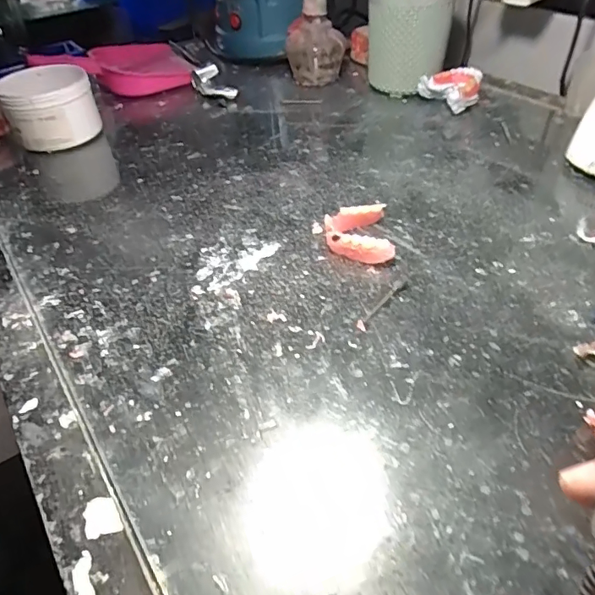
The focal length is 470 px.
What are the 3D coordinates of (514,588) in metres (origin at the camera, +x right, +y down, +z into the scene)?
(0.090, 0.122, 0.198)

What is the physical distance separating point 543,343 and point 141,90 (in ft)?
1.907

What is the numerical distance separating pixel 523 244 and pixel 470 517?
219mm

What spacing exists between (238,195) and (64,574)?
311mm

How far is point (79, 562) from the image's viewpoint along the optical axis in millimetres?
214

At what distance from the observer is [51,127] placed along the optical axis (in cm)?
48.7

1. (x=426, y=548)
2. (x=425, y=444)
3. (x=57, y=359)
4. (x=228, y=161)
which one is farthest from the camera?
(x=228, y=161)

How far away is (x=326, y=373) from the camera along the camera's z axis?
0.923 ft

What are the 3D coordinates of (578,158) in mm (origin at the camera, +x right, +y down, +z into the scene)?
(247, -122, 416)

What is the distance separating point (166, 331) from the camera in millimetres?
311

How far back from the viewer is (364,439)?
0.251m

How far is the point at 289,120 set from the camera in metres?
0.548

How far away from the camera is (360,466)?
0.787ft

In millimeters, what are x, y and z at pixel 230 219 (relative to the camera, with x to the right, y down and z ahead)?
(-57, -66, 401)

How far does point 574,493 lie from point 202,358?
8.10 inches

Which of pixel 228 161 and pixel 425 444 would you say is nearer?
pixel 425 444

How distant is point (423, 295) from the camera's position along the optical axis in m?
0.324

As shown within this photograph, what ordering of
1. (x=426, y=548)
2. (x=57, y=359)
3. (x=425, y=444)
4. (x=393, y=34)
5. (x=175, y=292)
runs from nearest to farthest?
(x=426, y=548) → (x=425, y=444) → (x=57, y=359) → (x=175, y=292) → (x=393, y=34)

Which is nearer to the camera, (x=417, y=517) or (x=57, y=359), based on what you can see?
(x=417, y=517)

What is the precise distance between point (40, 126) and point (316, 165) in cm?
28.6

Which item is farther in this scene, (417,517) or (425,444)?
(425,444)

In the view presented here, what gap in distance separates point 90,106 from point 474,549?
1.723ft

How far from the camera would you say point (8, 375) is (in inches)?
11.60
